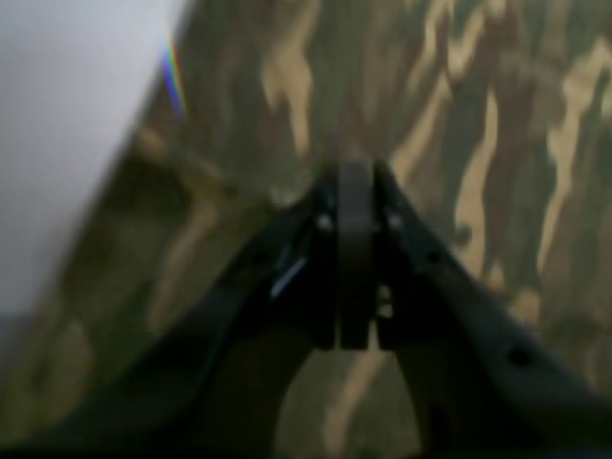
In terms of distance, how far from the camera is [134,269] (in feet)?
0.49

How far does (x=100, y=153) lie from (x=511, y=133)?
0.15m

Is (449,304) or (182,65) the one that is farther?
(182,65)

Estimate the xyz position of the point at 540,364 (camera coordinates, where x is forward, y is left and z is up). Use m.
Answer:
(0.060, -0.033, -0.019)

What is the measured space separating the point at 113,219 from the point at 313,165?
2.69 inches

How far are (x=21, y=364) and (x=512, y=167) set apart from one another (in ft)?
0.60

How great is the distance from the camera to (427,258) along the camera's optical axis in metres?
0.08

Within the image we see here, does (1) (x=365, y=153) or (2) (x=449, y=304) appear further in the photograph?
(1) (x=365, y=153)

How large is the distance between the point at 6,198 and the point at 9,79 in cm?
4.0

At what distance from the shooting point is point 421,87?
0.553ft

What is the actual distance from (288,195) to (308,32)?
0.212 feet

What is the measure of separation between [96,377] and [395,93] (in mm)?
141

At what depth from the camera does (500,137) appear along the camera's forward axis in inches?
6.71

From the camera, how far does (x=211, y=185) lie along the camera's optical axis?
153 millimetres

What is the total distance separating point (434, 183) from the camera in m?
0.16

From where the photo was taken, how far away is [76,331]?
0.14 meters

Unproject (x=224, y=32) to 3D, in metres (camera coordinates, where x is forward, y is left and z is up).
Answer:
(0.163, 0.029, 0.072)

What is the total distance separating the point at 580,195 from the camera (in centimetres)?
17.2

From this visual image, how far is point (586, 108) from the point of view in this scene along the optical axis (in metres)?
0.18

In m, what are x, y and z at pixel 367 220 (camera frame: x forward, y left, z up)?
(0.098, -0.014, 0.002)
